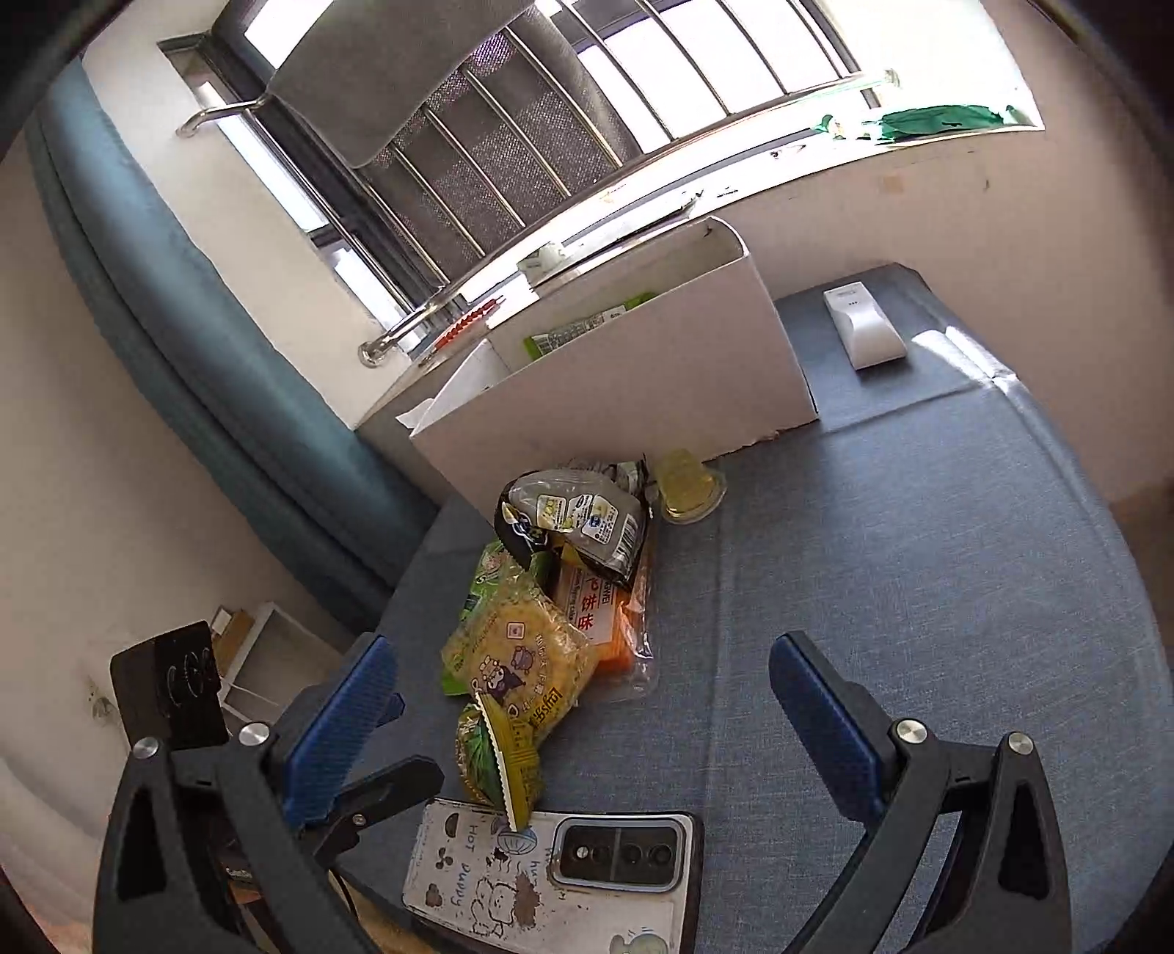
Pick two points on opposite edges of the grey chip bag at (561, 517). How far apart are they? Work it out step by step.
Actual span ≈ 8.8 cm
Endpoints: (499, 504), (644, 536)
Apparent span = √((644 - 499)² + (536 - 504)²) = 148 px
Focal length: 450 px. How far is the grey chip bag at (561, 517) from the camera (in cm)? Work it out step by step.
Distance = focal length · actual span / apparent span = 450 · 8.8 / 148 = 26.8 cm
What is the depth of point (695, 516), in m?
0.275
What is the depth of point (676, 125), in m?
0.614
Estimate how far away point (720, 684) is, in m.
0.189
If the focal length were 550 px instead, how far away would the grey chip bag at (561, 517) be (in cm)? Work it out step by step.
Distance = focal length · actual span / apparent span = 550 · 8.8 / 148 = 32.7 cm
